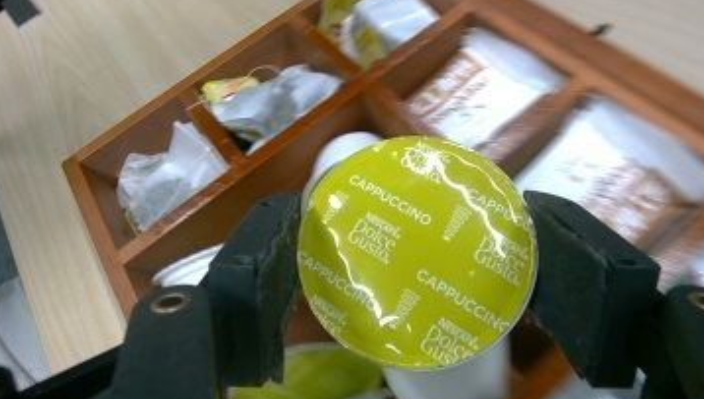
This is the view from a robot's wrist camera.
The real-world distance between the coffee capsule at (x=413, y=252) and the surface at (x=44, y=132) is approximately 298 mm.
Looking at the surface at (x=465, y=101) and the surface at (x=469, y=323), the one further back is the surface at (x=465, y=101).
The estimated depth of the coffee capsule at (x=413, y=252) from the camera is 87 mm.
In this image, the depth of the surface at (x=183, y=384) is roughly 51 mm.
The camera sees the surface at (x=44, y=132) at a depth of 287 mm.
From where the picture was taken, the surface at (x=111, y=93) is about 291 mm away.
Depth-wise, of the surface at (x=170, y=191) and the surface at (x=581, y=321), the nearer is the surface at (x=581, y=321).
